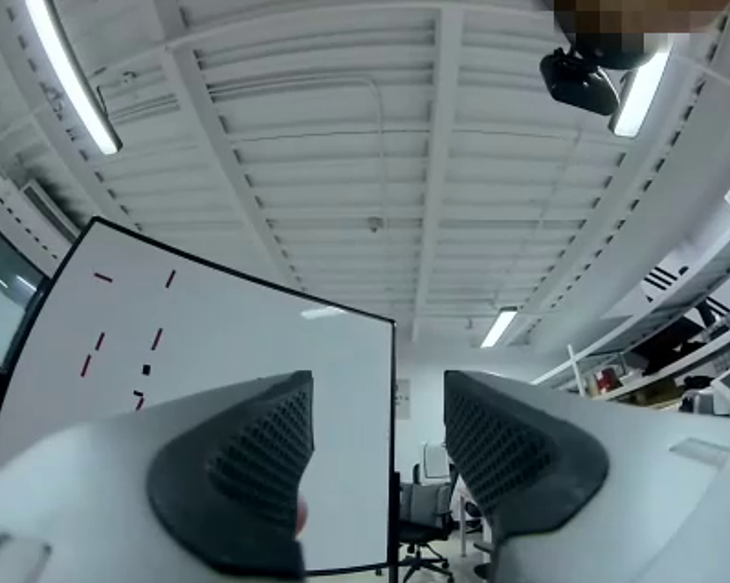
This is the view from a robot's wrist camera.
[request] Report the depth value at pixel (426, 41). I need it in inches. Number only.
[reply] 42.5
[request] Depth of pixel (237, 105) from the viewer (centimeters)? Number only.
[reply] 147.4
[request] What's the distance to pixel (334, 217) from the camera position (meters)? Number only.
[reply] 2.366
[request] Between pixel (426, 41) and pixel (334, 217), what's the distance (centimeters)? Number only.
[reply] 156.3
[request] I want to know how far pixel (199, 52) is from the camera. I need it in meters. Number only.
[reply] 1.149
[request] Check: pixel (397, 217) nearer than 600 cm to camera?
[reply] Yep.
